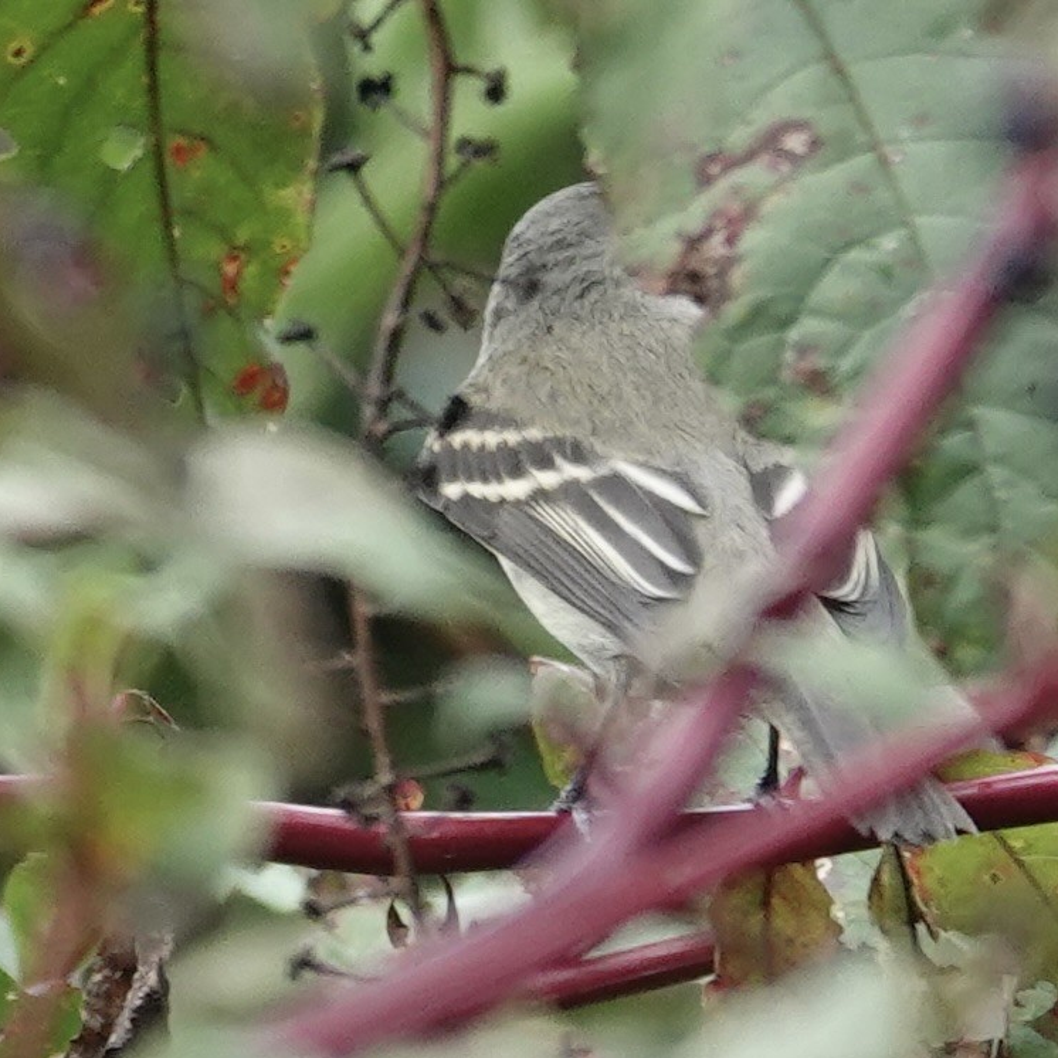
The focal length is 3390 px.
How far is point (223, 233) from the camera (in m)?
0.665
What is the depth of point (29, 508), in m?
0.411
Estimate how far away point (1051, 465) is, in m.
0.504
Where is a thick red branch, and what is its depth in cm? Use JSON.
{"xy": [526, 834], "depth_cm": 59.8}
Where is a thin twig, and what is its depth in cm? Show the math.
Location: (383, 753)
Opposite edges: (355, 587), (414, 928)
Size in pixels = √((414 - 355)² + (928 - 587)²) = 346 px
Actual size ≈ 6.2 cm
Distance from the camera = focal length × actual size / size in pixels = 3390 × 6.2 / 346 = 60.7 cm
